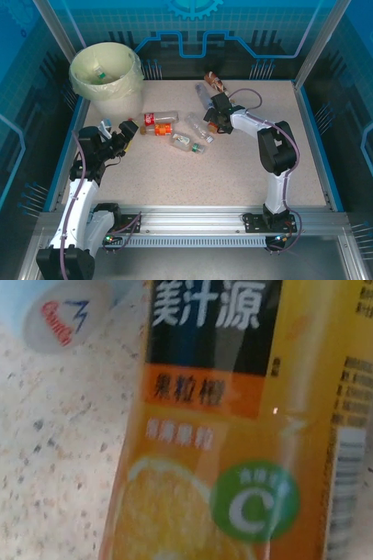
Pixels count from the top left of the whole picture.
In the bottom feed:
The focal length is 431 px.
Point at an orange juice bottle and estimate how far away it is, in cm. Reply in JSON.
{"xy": [237, 450], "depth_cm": 7.9}
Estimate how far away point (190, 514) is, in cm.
8.1
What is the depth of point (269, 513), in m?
0.079
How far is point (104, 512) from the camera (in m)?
0.155
